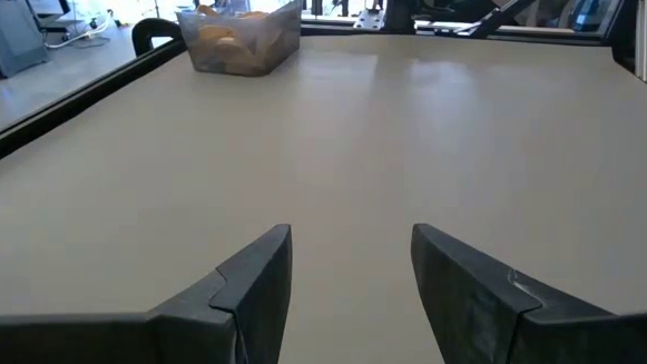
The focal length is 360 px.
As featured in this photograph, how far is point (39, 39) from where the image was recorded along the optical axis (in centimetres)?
296.3

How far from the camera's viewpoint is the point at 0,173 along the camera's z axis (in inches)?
12.91

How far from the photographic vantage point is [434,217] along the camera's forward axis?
28.8cm

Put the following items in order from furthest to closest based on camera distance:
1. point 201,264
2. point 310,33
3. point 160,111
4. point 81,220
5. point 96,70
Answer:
point 96,70 > point 310,33 > point 160,111 > point 81,220 > point 201,264

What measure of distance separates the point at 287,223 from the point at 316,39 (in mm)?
497

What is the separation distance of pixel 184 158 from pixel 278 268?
0.300 meters

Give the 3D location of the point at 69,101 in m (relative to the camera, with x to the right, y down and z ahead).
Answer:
(-0.302, -0.095, 0.420)

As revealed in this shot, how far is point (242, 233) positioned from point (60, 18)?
14.430 ft

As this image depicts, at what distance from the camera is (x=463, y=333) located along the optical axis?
76 millimetres

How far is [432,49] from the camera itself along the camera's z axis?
0.632 meters

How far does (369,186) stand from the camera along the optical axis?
1.051 ft

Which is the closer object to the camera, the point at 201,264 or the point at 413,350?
the point at 413,350

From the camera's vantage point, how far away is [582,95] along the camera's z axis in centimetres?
48.3

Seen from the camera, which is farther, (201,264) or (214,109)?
(214,109)

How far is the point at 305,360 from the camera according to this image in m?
0.196

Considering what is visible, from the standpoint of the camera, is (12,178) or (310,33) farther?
(310,33)

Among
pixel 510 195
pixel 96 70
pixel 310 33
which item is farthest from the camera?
pixel 96 70

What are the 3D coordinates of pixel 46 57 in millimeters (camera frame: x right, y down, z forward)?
(-2397, -1077, 3041)

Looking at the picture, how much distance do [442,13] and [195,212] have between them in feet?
2.056

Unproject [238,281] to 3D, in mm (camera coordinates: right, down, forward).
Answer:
(-16, 19, 69)

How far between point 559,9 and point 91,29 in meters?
4.130

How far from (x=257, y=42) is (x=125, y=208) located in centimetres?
31.0

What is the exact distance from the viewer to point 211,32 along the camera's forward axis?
0.499 metres
